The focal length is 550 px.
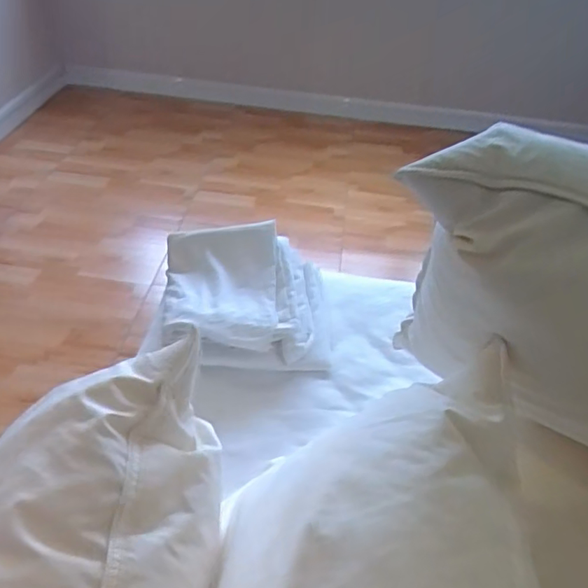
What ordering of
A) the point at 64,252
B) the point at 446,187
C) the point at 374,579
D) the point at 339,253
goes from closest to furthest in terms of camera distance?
the point at 374,579
the point at 446,187
the point at 64,252
the point at 339,253

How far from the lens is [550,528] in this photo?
49.6cm

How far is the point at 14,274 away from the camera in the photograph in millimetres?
1686

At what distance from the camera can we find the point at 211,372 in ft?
2.71

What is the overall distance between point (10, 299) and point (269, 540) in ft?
4.80

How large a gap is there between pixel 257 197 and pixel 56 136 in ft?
3.02

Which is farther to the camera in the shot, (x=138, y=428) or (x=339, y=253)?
(x=339, y=253)

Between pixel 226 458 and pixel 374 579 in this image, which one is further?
pixel 226 458

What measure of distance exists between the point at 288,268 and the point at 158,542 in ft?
2.10

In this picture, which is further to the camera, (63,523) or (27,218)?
(27,218)

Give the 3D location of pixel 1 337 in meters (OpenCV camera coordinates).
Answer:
(-0.794, 0.117, 1.497)

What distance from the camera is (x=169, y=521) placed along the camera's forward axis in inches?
14.36

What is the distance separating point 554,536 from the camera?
0.49 metres

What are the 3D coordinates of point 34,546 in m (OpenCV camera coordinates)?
(-0.159, 0.154, 0.337)

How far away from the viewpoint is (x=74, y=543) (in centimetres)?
33.9

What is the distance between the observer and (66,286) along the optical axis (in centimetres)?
165.6

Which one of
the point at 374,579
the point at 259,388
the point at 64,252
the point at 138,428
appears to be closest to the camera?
the point at 374,579

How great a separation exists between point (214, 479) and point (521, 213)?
30.9 centimetres

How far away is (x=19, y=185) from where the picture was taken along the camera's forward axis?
1.96 meters

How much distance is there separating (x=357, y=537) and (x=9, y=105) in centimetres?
271.3

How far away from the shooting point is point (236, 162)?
2.43 metres

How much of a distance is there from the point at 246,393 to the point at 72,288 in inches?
40.60

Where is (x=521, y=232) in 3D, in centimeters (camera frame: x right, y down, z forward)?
(17.4, -4.7, 42.1)
